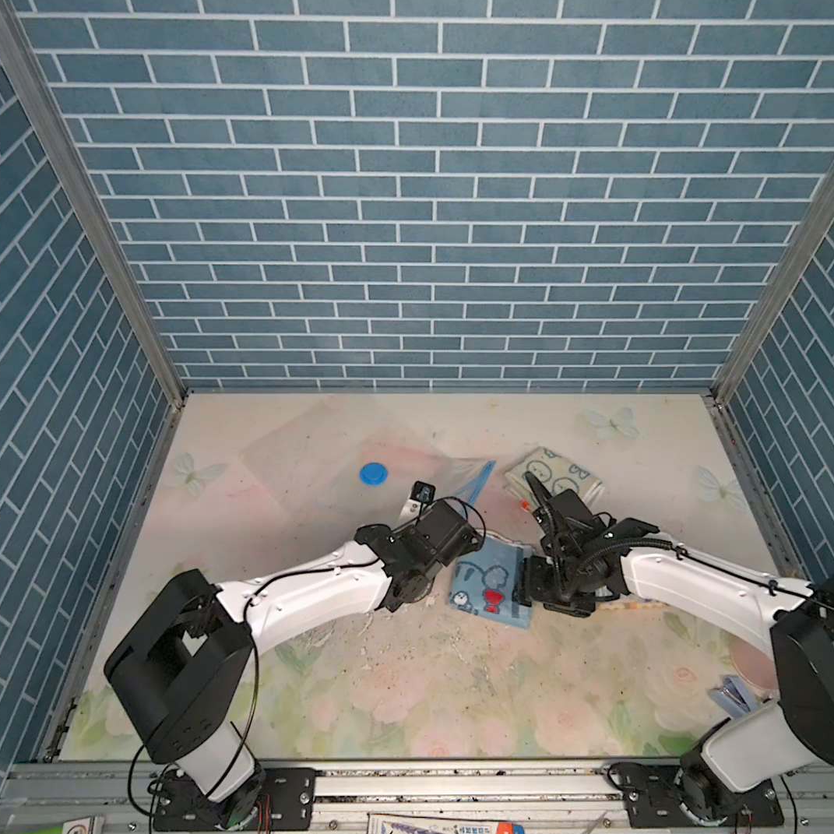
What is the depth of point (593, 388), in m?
1.278
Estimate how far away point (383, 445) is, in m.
1.144
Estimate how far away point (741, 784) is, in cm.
62.0
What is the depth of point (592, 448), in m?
1.148
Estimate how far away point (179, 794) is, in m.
0.750
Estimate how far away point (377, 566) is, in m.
0.592
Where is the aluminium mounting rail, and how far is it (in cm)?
(28, 797), 76.2 cm
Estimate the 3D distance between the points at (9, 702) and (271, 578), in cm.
53.8
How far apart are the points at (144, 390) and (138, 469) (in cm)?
16.3
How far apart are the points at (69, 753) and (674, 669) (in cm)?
87.9
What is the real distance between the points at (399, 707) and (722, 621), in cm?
48.3
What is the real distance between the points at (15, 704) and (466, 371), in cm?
93.9
